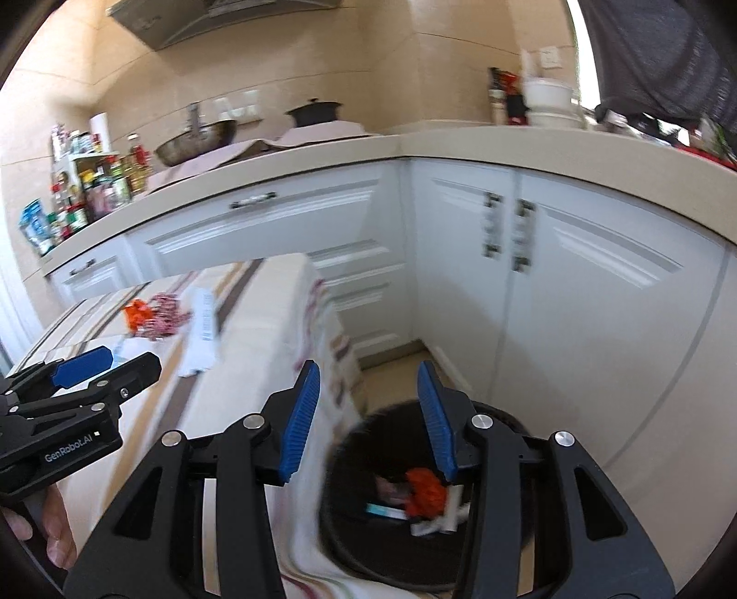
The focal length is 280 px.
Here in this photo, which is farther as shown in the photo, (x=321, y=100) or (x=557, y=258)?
(x=321, y=100)

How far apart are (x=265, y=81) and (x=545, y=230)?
3.964ft

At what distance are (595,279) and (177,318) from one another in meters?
0.540

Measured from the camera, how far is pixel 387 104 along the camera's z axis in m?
0.938

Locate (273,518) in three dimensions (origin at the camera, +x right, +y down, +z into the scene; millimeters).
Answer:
(-73, 167, 159)

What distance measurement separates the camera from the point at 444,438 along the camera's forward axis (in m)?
0.075

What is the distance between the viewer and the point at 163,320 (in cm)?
28.3

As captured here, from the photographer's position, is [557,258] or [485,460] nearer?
[485,460]

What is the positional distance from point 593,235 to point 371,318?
721mm

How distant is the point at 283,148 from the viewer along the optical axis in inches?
24.60

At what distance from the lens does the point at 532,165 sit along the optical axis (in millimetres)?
313

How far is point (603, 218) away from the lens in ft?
0.815

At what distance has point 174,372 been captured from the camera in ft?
0.739

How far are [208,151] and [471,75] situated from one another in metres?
0.885

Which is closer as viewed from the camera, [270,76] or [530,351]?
[530,351]

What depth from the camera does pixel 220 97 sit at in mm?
860

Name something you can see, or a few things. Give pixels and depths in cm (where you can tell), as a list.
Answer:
- black trash bin [414, 543]
- beige countertop [322, 156]: 62.8 cm
- orange scrap [426, 490]: 33.9 cm

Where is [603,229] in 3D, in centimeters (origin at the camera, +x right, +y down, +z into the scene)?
(28.7, -8.4, 25.4)
